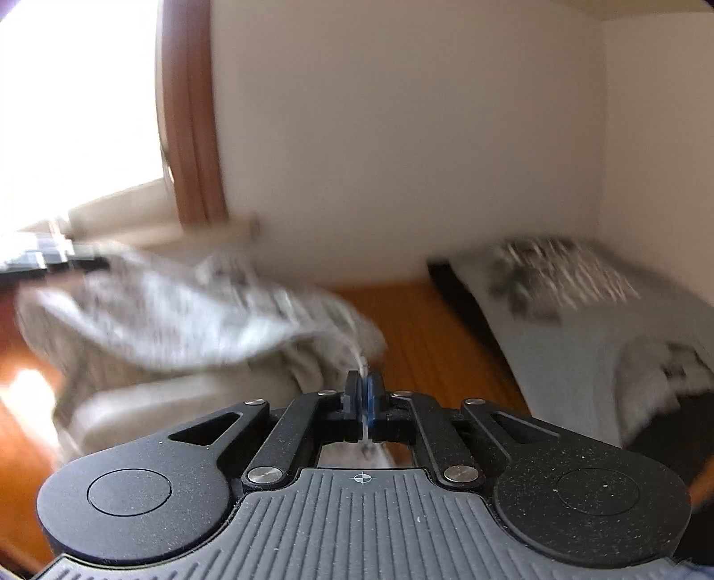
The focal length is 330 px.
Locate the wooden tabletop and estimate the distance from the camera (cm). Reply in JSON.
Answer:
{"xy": [428, 339], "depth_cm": 36.9}

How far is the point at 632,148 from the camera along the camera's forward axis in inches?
14.33

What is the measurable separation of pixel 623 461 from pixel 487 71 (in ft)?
1.62

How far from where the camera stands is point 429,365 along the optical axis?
33.1 centimetres

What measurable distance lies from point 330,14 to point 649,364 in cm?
53.2

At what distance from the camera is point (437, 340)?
36.4cm

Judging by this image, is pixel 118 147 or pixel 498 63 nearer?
pixel 498 63

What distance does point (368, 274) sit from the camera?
50.6 cm

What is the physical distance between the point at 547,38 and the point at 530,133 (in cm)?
17.2

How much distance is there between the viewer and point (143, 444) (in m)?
0.06

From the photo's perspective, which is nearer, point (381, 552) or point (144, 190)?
point (381, 552)

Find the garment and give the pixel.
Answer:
(178, 321)

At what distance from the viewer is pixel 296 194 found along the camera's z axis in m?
0.44

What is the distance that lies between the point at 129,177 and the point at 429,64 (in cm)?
56.9

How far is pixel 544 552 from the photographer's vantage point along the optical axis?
0.04 m

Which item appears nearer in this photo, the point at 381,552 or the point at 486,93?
the point at 381,552

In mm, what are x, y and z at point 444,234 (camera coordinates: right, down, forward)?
(114, -100, 484)

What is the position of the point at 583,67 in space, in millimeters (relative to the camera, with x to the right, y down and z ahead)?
(347, -375, 354)

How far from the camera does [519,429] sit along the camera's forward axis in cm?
7.5
